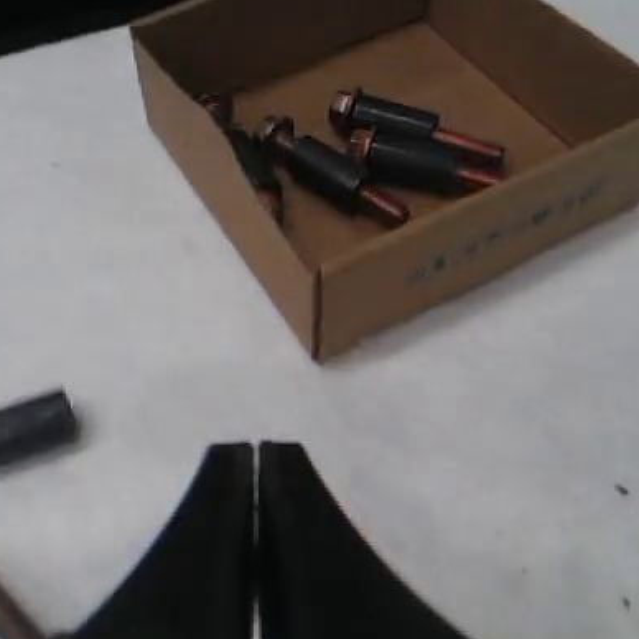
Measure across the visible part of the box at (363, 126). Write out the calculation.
True size ≈ 15.8 cm
Opposite edges: (206, 203), (575, 23)
Size in pixels = √((575 - 206)² + (203 - 23)²) = 411 px
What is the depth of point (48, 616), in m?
0.236
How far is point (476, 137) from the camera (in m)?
0.346
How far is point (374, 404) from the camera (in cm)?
27.2
